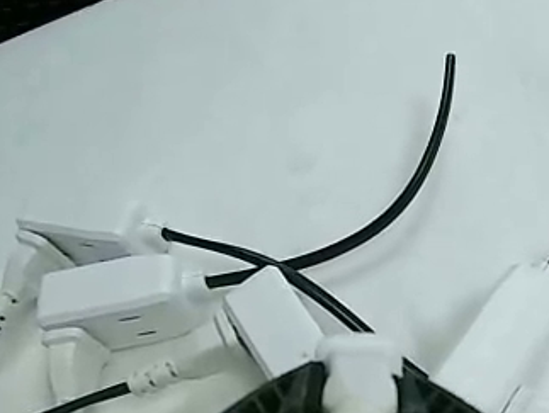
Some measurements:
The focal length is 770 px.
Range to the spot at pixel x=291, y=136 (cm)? Maybe 30.7 centimetres.
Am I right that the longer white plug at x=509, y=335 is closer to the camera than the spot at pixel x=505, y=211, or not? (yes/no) yes
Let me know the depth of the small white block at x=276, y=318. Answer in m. The depth is 0.222 metres.
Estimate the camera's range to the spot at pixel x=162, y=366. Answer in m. Depth: 0.261 metres.
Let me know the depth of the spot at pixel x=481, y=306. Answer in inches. Roughly 9.3 inches from the viewpoint.
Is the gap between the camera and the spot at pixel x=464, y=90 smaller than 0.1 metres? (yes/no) no
